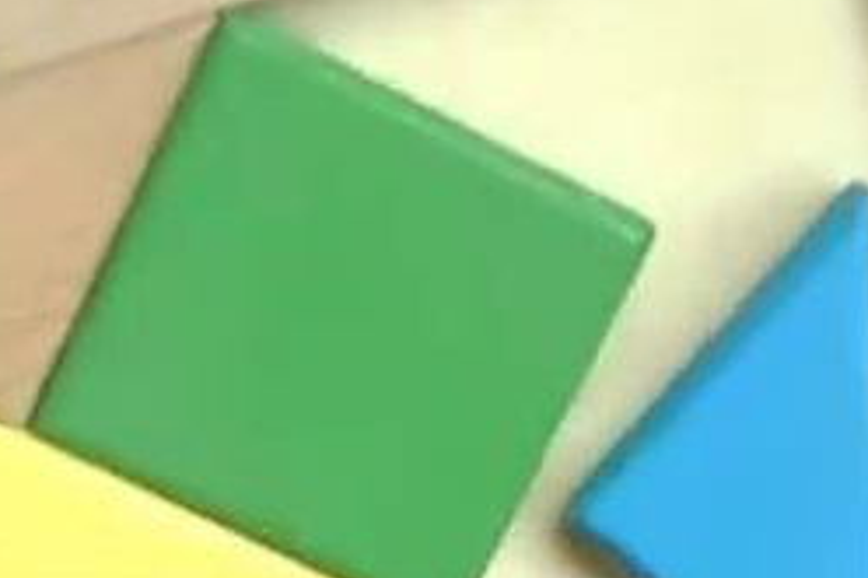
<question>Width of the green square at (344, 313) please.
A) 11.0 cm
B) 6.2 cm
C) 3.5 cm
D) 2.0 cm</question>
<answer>C</answer>
